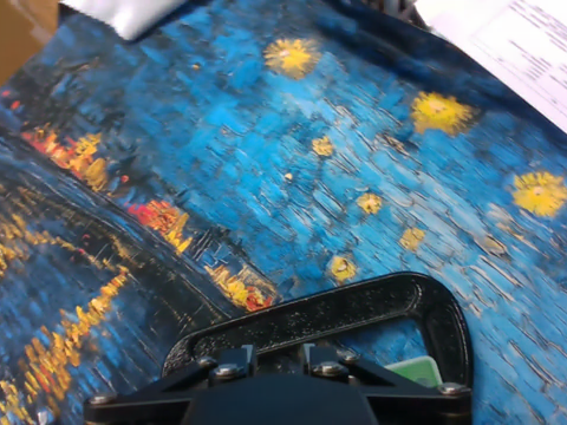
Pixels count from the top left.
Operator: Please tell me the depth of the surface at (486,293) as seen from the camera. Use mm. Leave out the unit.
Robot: 488
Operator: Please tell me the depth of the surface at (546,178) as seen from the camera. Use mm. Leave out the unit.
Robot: 499
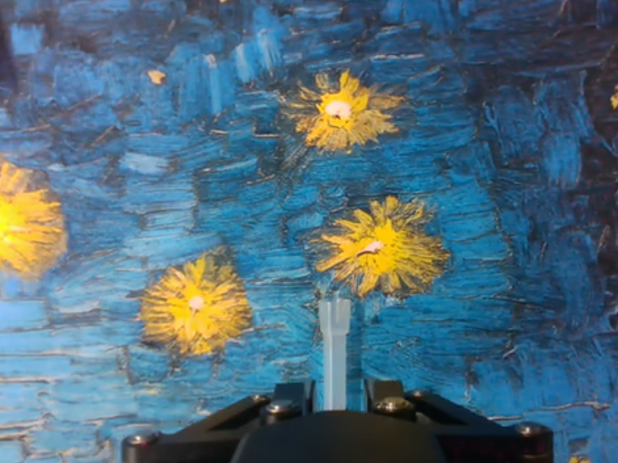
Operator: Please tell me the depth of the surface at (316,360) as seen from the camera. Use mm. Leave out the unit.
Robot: 291
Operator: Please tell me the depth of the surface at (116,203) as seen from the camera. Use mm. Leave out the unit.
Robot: 294
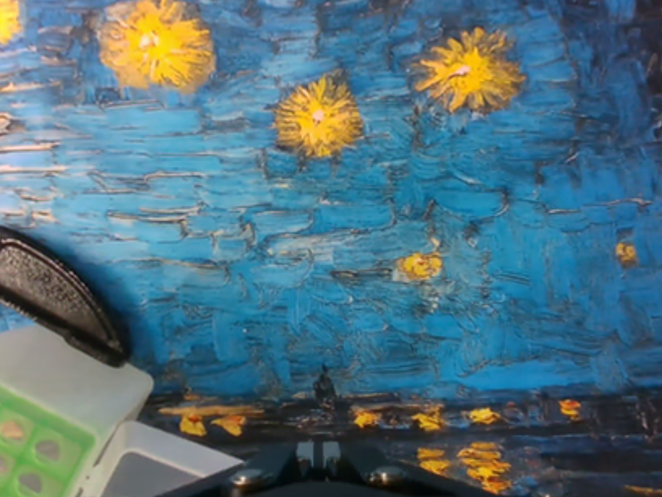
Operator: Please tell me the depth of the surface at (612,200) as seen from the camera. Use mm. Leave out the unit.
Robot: 446
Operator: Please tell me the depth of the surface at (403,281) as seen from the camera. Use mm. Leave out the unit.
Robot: 448
